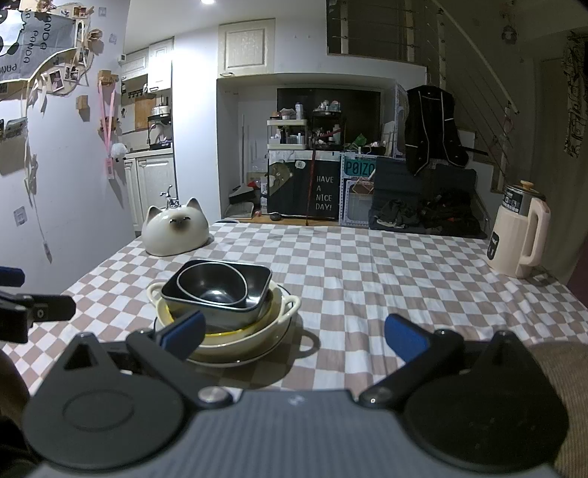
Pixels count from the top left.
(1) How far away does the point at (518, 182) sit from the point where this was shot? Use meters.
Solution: Around 1.86m.
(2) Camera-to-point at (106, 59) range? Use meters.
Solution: Around 0.84m.
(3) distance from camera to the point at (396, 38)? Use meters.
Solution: Around 1.61m.
